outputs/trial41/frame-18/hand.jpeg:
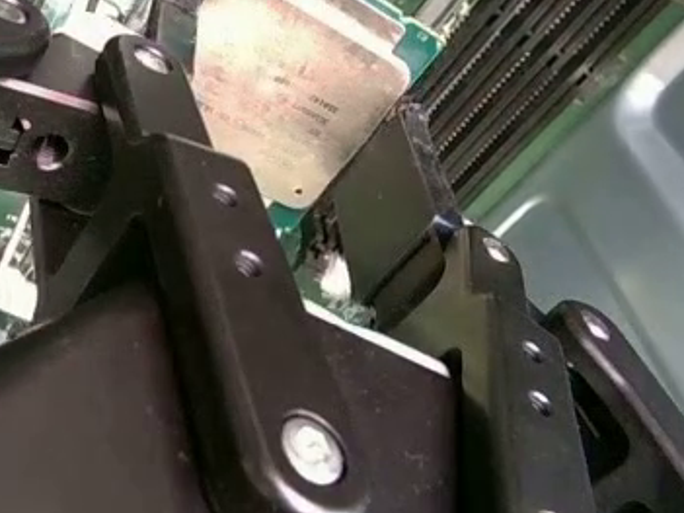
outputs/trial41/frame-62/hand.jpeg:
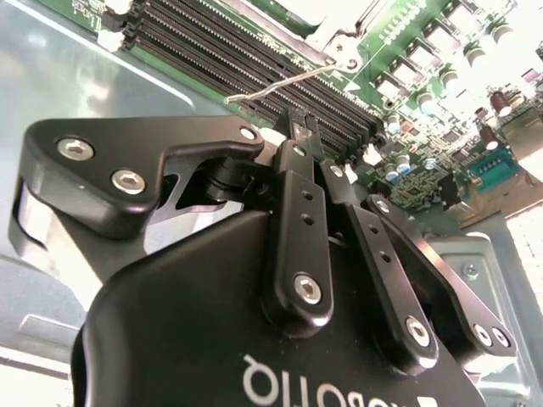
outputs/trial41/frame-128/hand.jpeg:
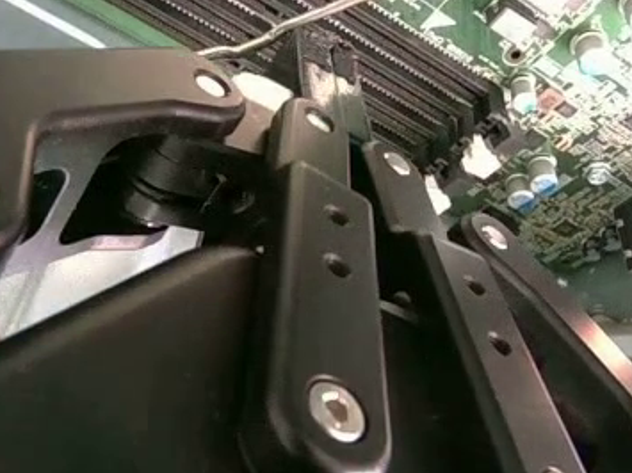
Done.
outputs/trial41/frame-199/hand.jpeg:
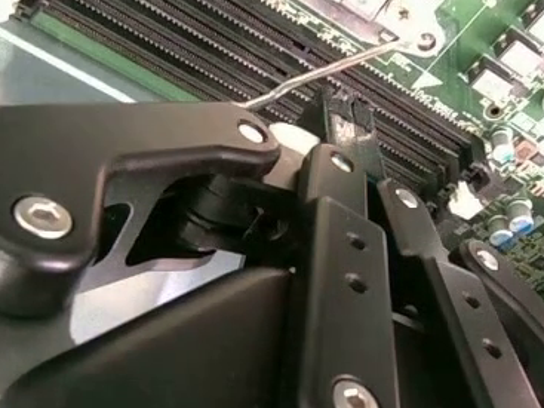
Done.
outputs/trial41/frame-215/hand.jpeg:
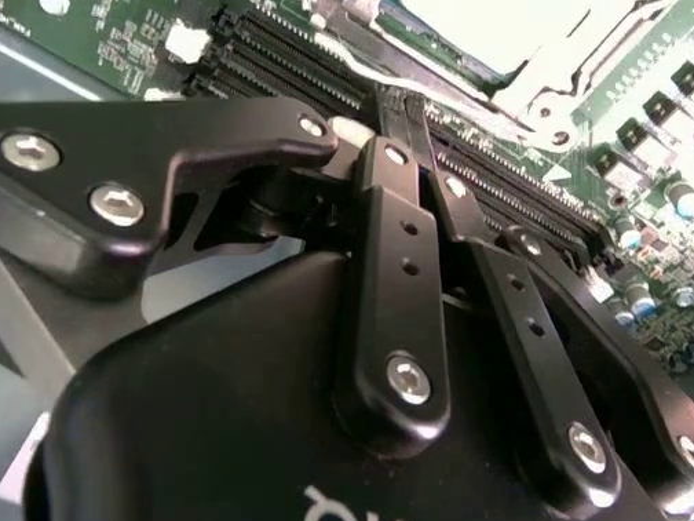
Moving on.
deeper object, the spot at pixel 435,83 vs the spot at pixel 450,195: the spot at pixel 435,83
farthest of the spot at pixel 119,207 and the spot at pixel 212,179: the spot at pixel 212,179
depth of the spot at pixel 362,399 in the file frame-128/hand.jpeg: 74 mm
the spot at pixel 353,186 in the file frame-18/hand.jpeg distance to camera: 161 mm
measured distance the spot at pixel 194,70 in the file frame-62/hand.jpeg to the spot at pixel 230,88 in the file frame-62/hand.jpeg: 21 mm
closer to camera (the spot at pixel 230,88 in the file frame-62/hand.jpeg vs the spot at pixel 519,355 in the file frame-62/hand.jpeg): the spot at pixel 519,355 in the file frame-62/hand.jpeg
